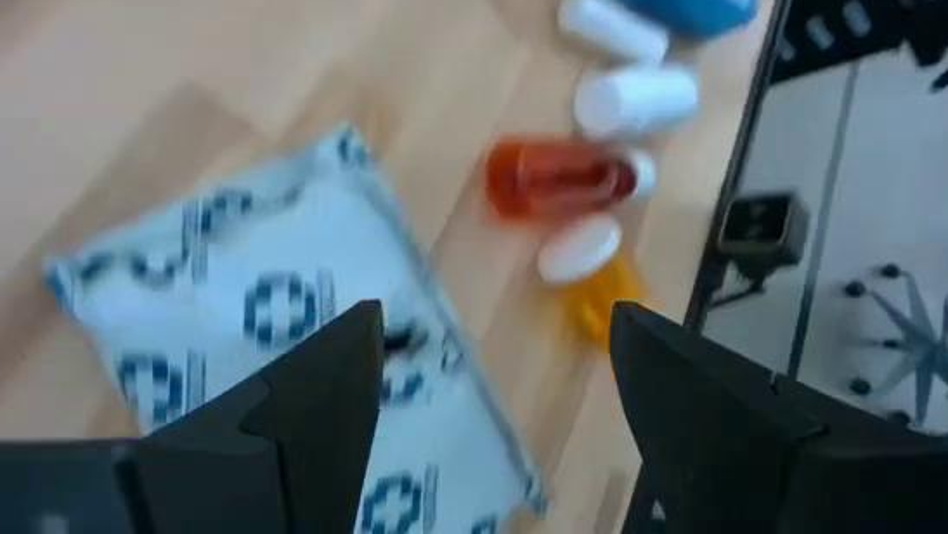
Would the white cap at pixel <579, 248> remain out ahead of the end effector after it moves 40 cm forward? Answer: no
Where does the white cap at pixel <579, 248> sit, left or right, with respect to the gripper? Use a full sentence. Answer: The side of the gripper that the white cap at pixel <579, 248> is on is the right.
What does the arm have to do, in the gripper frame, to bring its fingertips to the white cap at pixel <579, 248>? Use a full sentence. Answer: Measured from the fingertips in the gripper frame, the white cap at pixel <579, 248> lies 6.0 cm right, 5.8 cm down and 18.6 cm forward.
